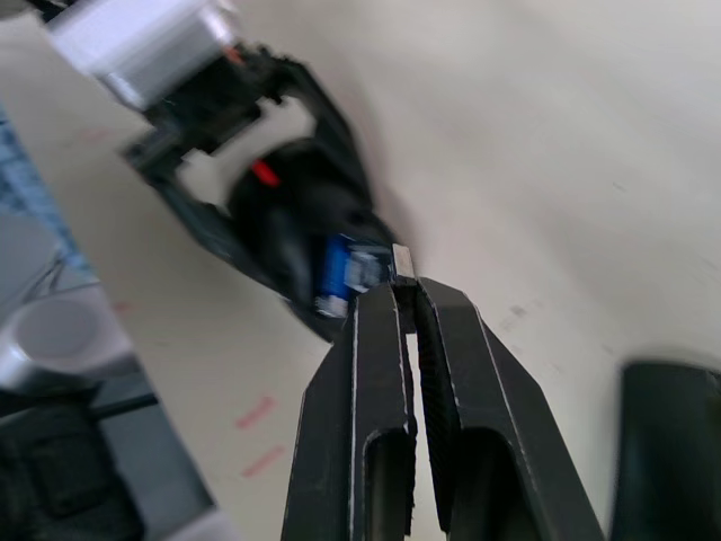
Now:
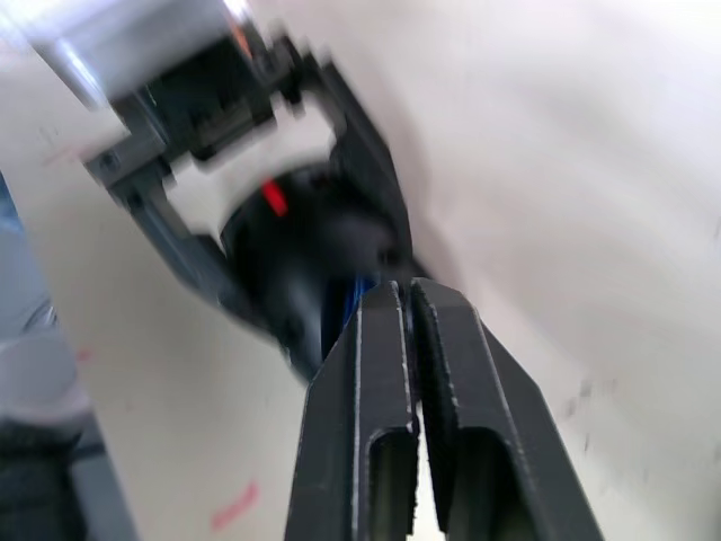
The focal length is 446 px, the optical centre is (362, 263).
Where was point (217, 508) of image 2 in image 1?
[239, 415]
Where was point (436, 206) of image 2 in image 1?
[405, 173]
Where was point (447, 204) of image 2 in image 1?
[414, 171]
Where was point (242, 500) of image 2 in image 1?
[259, 408]
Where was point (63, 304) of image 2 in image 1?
[96, 263]
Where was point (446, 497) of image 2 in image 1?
on the gripper
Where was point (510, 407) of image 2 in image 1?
on the gripper
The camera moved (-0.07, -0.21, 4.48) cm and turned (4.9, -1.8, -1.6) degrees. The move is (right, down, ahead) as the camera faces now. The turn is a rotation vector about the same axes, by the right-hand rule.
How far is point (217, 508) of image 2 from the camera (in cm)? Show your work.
Match in image 1: (239, 415)
Lens distortion: small
Without the rotation = (239, 415) rotated by (-4.9, 1.8, 1.6) degrees = (245, 454)
Parallax in y = 454 − 508 = -54 px
Pixels from centre = 454 − 263 = 191 px
Depth = (focal length × move down − pixels from centre × move ahead) ÷ parallax = (446 × (-0.21) − 191 × 4.48) ÷ (-54) = (-93.66 − 855.68) ÷ (-54) = -949.34 ÷ (-54) = 17.6 cm
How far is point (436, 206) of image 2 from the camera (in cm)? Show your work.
Match in image 1: (405, 173)
Lens distortion: small
Without the rotation = (405, 173) rotated by (-4.9, 1.8, 1.6) degrees = (420, 213)
Parallax in x = 420 − 436 = -16 px
Pixels from centre = 420 − 362 = 58 px
Depth = (focal length × move right − pixels from centre × move ahead) ÷ parallax = (446 × (-0.07) − 58 × 4.48) ÷ (-16) = (-31.22 − 259.84) ÷ (-16) = -291.06 ÷ (-16) = 18.2 cm
